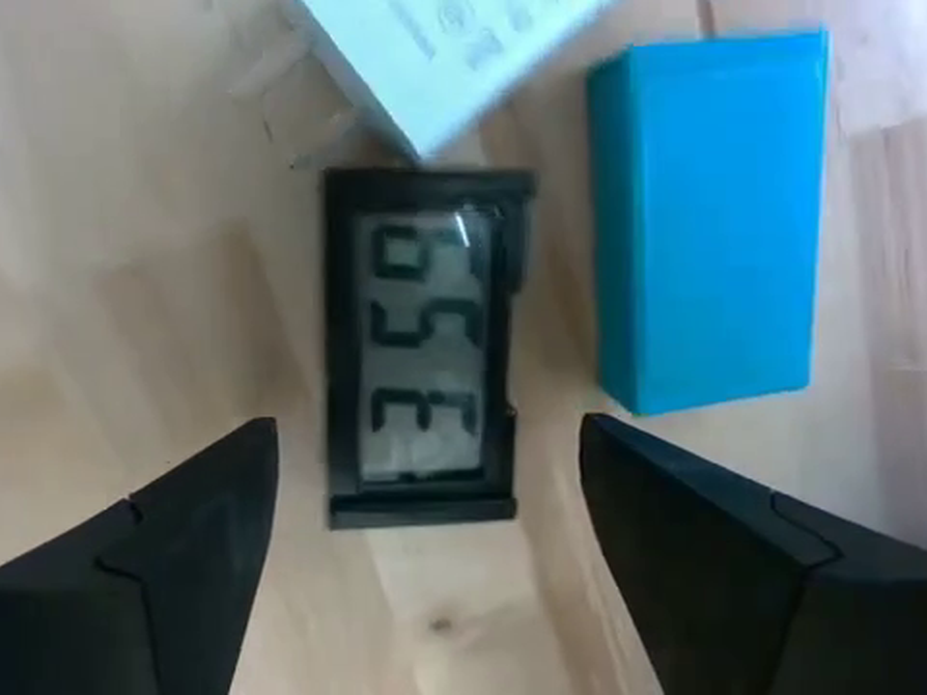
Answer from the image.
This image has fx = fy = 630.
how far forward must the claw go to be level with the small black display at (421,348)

Estimated 7 millimetres.

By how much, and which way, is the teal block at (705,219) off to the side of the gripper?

From here, 44 millimetres to the right.

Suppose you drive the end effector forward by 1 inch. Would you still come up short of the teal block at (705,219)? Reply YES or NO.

NO

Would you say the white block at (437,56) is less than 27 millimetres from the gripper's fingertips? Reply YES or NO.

NO

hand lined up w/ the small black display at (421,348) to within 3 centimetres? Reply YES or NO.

YES

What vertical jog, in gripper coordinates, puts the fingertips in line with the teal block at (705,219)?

It's 38 millimetres up.

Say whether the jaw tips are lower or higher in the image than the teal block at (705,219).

The jaw tips are lower in the image.

